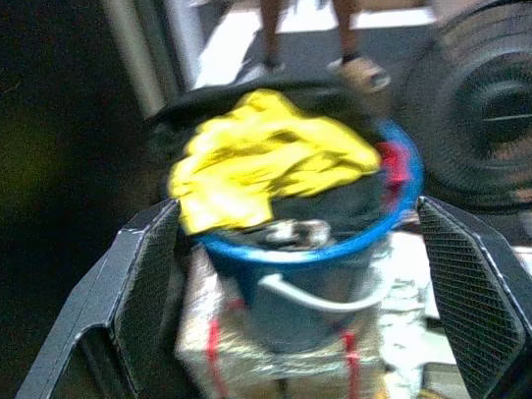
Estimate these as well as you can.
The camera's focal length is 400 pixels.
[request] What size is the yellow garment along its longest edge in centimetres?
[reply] 20.7
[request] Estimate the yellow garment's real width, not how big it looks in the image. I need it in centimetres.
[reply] 12.2
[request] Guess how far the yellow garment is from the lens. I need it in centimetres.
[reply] 45.8
